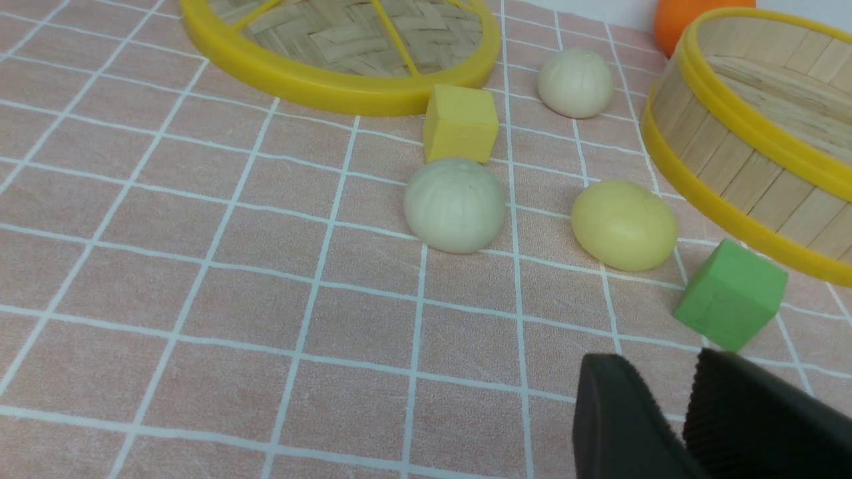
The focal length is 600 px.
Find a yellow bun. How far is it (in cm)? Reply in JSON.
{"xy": [624, 225], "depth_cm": 31.3}
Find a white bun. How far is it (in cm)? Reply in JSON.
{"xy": [455, 205], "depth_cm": 29.2}
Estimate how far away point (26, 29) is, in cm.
35.6
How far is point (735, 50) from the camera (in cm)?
46.2
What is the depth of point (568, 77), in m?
0.412
